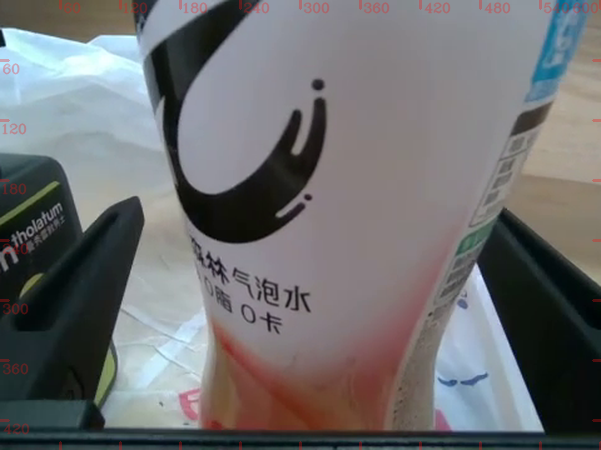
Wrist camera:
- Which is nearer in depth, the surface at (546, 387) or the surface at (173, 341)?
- The surface at (546, 387).
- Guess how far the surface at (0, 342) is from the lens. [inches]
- ~2.6in.
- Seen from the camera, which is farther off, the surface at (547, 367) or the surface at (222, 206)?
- The surface at (547, 367).
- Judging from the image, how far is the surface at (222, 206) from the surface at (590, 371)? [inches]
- ~2.8in.
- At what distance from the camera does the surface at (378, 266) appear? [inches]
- ~2.5in.
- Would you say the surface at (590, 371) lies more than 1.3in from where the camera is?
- Yes.
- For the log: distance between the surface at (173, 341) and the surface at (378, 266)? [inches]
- ~5.6in.
